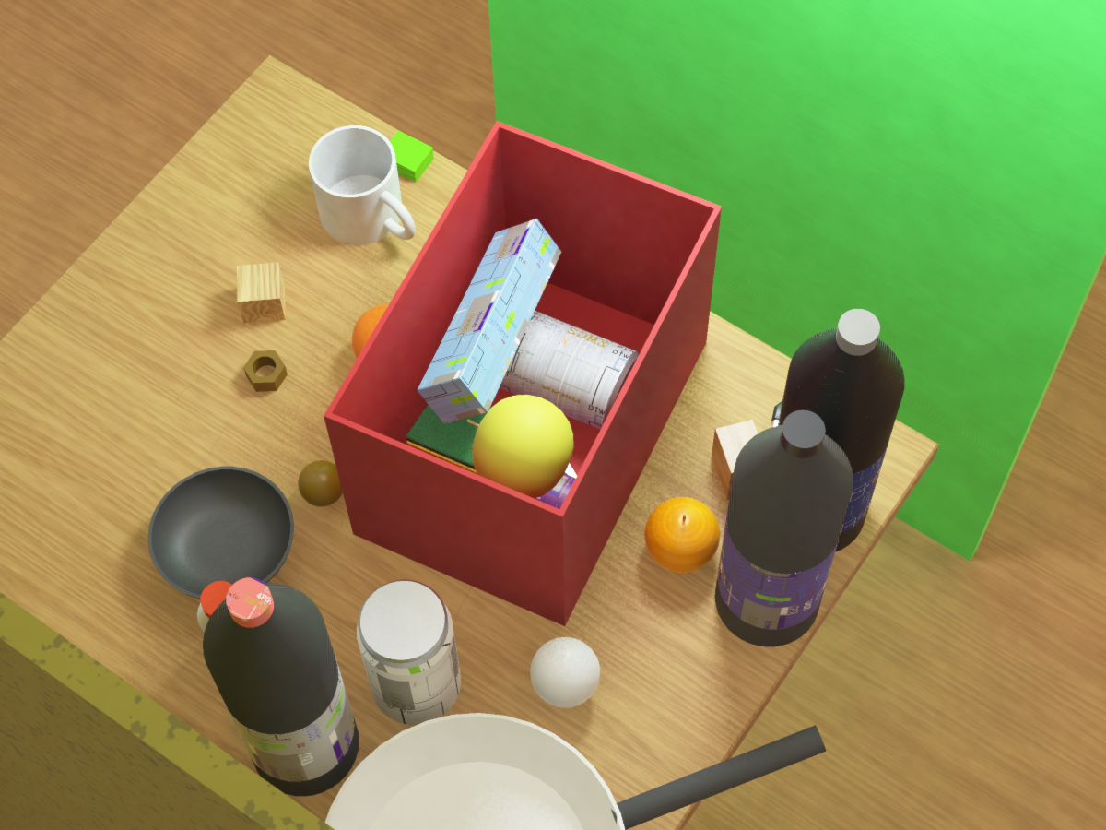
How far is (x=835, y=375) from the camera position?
1.463 meters

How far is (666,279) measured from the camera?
1.719 metres

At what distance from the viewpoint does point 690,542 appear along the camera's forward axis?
5.384ft

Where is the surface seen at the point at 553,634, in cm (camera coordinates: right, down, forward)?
(0.0, 18.2, 166.3)

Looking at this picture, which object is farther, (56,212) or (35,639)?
(56,212)

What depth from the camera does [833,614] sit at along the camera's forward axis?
8.741ft

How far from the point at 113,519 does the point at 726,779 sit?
0.574m

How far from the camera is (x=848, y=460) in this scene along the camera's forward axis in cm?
147.3

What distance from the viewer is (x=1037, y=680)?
2.618 metres

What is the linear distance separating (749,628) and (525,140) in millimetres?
439

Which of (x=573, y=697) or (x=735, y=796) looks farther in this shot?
(x=735, y=796)

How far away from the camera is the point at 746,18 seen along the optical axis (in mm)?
2064

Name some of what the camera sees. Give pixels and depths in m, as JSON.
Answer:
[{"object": "cube", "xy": [261, 292], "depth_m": 1.775}, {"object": "nut", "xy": [264, 361], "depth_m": 1.777}]

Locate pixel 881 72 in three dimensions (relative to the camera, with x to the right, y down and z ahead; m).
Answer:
(0.329, -0.343, 1.997)

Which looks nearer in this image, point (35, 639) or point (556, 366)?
point (35, 639)

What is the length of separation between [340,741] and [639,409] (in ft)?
1.155

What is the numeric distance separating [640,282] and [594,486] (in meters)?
0.265

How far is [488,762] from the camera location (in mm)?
1608
